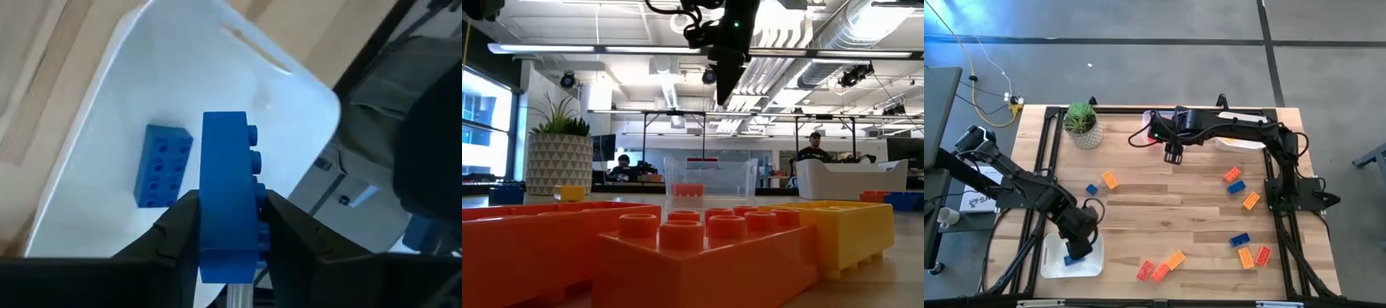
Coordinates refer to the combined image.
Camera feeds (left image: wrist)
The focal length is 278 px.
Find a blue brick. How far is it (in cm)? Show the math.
Position in the image: (224, 171)
Endpoints: (199, 198), (265, 198)
Size in pixels = 265 − 199 = 66 px
Real size ≈ 2.3 cm
Depth = focal length × real size ÷ size in pixels = 278 × 2.3 ÷ 66 = 9.7 cm
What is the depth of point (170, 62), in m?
0.20
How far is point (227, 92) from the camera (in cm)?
22.6
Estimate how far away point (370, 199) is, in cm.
218.4
